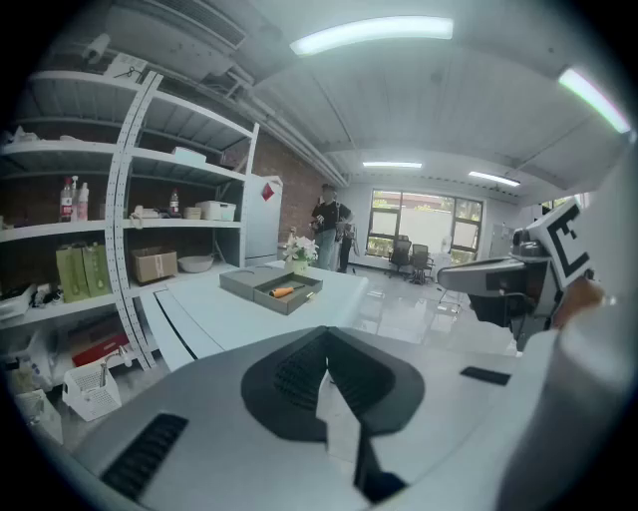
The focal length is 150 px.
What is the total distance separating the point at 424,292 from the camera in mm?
3050

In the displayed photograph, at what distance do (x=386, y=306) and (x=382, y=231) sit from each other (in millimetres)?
2996

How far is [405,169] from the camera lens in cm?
351.7

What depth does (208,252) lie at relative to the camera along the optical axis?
1540mm

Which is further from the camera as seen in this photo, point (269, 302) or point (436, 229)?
point (436, 229)

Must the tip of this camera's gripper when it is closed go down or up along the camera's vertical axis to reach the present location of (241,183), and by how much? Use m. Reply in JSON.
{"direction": "up", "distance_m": 0.728}

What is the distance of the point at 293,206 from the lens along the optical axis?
2956 mm

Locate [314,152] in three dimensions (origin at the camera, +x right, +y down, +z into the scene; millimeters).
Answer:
(-129, -1999, 2569)

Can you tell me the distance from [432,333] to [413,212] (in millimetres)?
3831

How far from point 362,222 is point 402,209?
4.475ft

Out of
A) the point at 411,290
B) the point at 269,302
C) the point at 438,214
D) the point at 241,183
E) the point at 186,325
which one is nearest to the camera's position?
the point at 186,325

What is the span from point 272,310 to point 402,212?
5.077 metres

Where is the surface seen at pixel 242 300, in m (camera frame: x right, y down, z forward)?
(-0.243, 0.140, 0.427)

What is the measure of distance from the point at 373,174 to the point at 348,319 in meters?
5.029

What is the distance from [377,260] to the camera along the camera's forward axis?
4.710 meters

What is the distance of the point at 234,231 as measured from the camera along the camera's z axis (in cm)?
132.6

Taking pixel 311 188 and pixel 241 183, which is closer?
pixel 241 183

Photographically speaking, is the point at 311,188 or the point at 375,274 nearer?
the point at 311,188

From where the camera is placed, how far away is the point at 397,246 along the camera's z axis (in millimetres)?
4300

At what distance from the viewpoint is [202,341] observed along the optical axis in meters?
0.236

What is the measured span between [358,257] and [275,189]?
12.537 ft

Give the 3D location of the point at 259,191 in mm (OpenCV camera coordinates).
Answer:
(-636, -670, 1426)

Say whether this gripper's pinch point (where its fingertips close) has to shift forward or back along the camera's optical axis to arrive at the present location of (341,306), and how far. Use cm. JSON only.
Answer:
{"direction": "forward", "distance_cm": 36.4}

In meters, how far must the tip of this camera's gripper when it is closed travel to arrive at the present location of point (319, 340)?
0.017

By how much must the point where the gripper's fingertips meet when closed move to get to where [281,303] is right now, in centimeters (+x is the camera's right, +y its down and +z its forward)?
(-11.5, 7.7, 28.1)

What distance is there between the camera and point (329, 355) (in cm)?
9.9

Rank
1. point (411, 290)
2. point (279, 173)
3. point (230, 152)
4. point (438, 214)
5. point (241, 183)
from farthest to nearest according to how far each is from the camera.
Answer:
1. point (438, 214)
2. point (411, 290)
3. point (279, 173)
4. point (230, 152)
5. point (241, 183)
